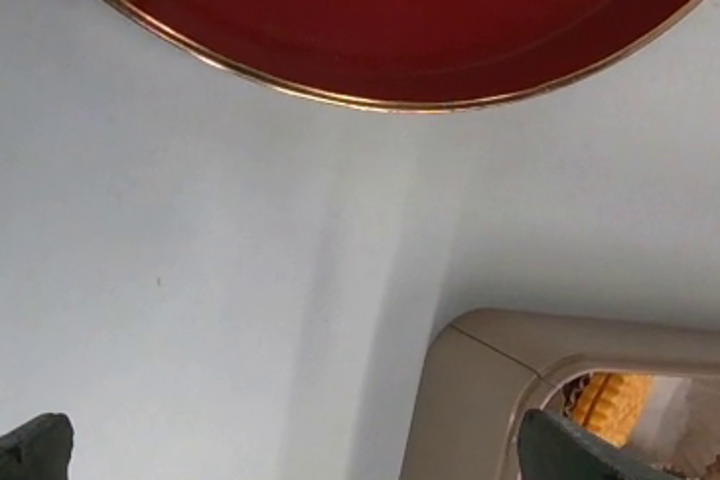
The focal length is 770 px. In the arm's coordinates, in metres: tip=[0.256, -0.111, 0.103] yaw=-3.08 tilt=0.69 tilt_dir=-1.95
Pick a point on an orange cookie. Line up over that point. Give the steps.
Orange cookie: pixel (608, 405)
Spot straight below the gripper: (194, 319)
Gap right in the picture ≈ 0.134 m
Gap up in the picture ≈ -0.035 m
Picture right, in the arm's axes = (cos(yaw), sin(yaw)) = (cos(-3.08), sin(-3.08)) = (-0.998, -0.062)
Picture up, in the arm's axes = (-sin(yaw), cos(yaw)) = (0.062, -0.998)
Move = gap right × picture right + gap up × picture up = 0.134 × (-0.998, -0.062) + (-0.035) × (0.062, -0.998) = (-0.136, 0.027) m
Target = tip + move = (0.256, -0.111) + (-0.136, 0.027) = (0.120, -0.084) m
Distance to move = √((-0.136)² + 0.027²) = 0.139 m
Lined up before moving (within 0.02 m)? 0.139 ≥ 0.02, so no
